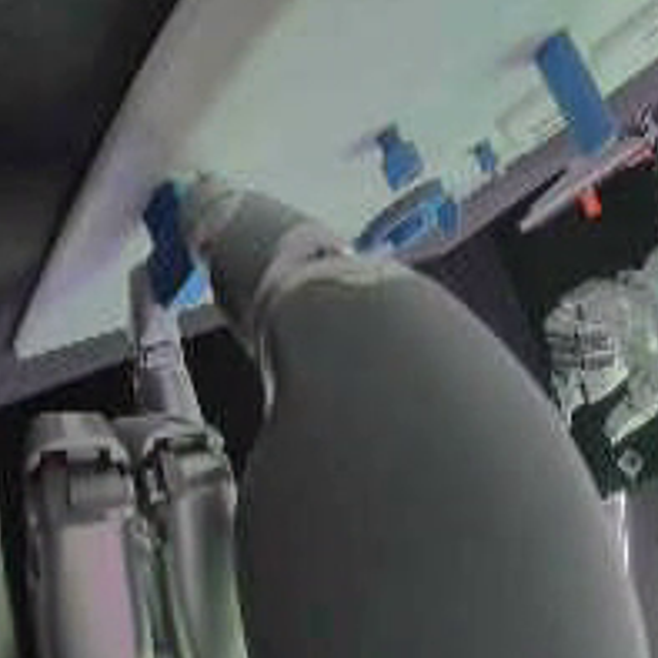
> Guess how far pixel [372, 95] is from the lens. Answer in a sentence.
From the lens, pixel [372, 95] is about 11.9 centimeters away.
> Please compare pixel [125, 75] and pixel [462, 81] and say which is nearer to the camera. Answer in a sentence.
For pixel [125, 75] versus pixel [462, 81], closer to the camera is pixel [125, 75].
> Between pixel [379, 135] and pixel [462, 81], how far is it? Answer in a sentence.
A straight line from pixel [462, 81] to pixel [379, 135] would be 3.4 centimeters long.
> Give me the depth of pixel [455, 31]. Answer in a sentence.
Measured from the camera, pixel [455, 31] is 10.9 centimeters away.
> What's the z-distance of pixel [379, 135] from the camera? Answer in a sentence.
Looking through the camera, pixel [379, 135] is about 14.2 centimeters away.
